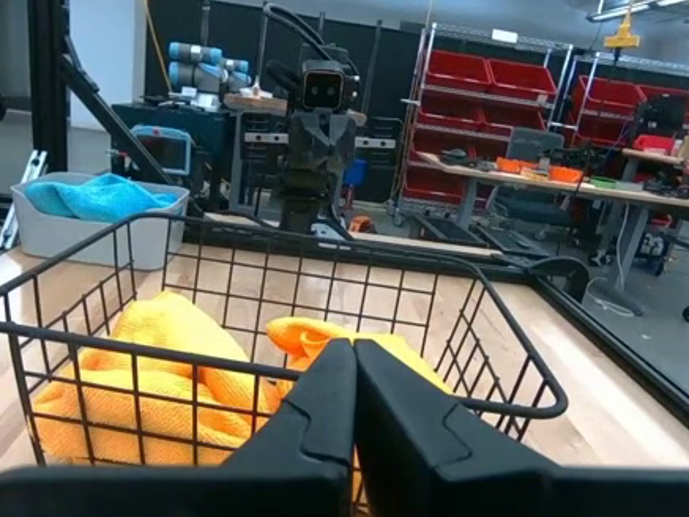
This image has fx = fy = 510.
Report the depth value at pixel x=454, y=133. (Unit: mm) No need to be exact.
approx. 3782mm
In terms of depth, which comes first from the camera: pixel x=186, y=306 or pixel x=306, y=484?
pixel x=306, y=484
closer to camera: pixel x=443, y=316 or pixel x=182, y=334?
pixel x=182, y=334
